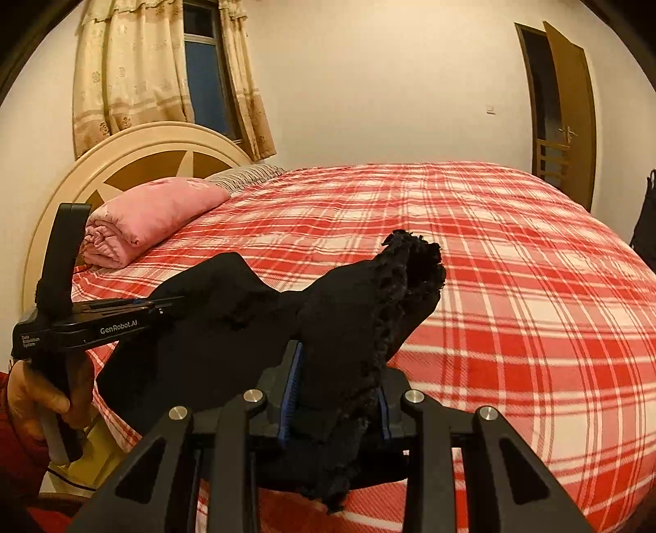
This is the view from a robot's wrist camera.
### Locate the round headboard with one point.
(135, 164)

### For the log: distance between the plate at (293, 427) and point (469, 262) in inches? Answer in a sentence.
No plate in view, so I can't say.

### Is the striped pillow farther from the camera than point (469, 406)? (yes/no)
Yes.

### Distance from point (402, 168) to point (361, 75) in inches? Tell me briefly.
Roughly 48.1 inches.

### Give a pixel on a rolled pink blanket, and its distance along the optical axis in inches.
(147, 221), 24.4 inches

